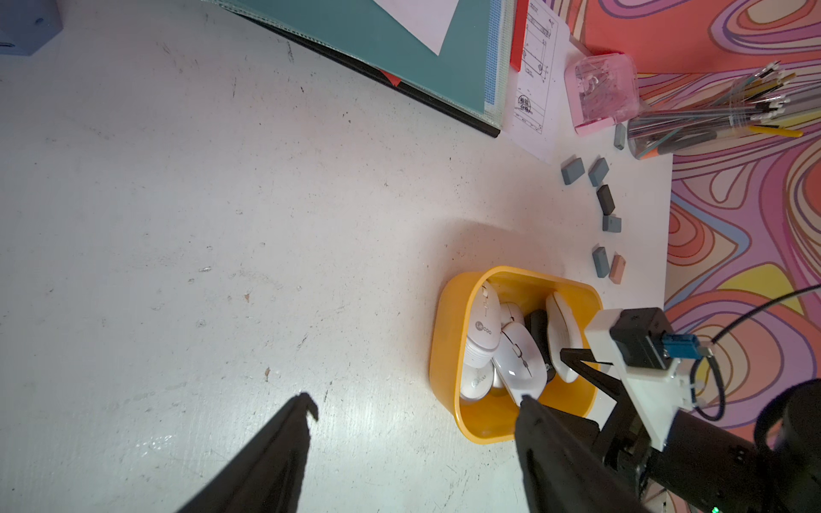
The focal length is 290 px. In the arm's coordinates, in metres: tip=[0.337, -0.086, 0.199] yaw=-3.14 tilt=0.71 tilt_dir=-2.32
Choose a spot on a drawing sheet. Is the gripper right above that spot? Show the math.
Drawing sheet: at (426, 16)
Spot straight below the gripper: (305, 319)
Offset right in the image ≈ 0.095 m
Offset up in the image ≈ 0.262 m
Image right, in the arm's axes = (cos(yaw), sin(yaw)) = (cos(-3.14), sin(-3.14)) = (-1.000, -0.002)
Image up, in the arm's axes = (-sin(yaw), cos(yaw)) = (0.002, -1.000)
Move = offset right × image right + offset up × image up = 0.095 × (-1.000, -0.002) + 0.262 × (0.002, -1.000) = (-0.094, -0.262) m
New position = tip + move = (0.337, -0.086) + (-0.094, -0.262) = (0.243, -0.348) m
Length of the move = √((-0.094)² + (-0.262)²) = 0.278 m
Lined up (within 0.02 m)? 0.278 ≥ 0.02, so no
